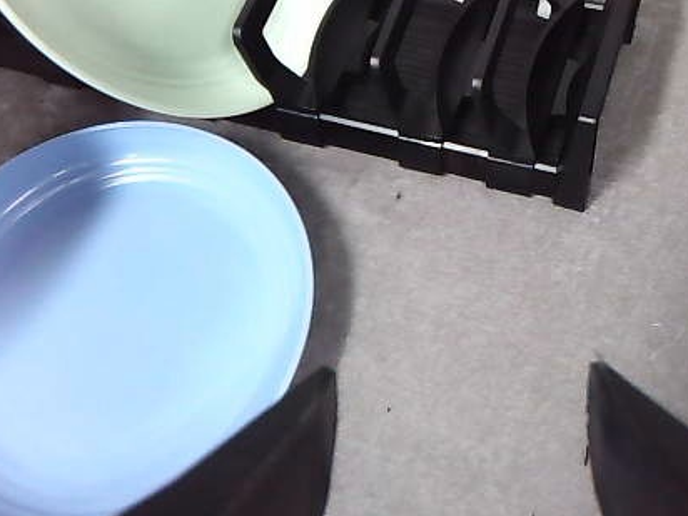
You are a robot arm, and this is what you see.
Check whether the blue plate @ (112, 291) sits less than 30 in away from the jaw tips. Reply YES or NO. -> YES
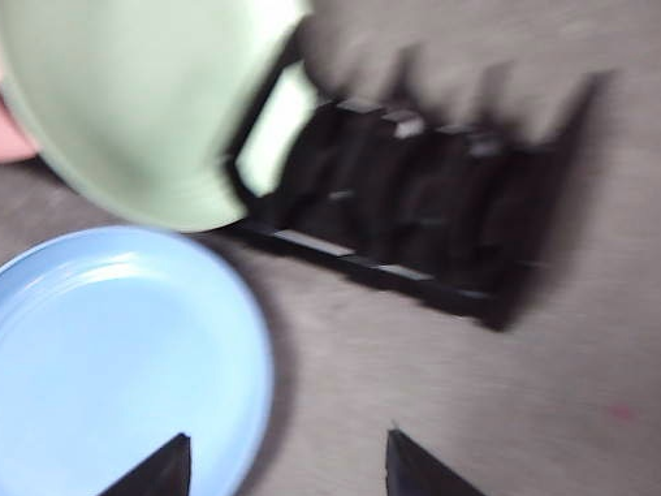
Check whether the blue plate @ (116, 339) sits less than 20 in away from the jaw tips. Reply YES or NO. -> YES
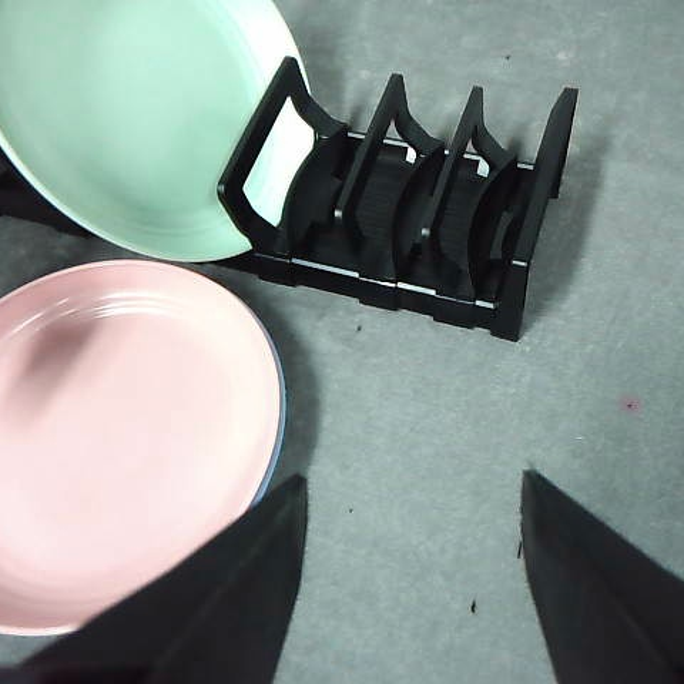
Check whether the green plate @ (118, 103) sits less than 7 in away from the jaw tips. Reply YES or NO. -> NO
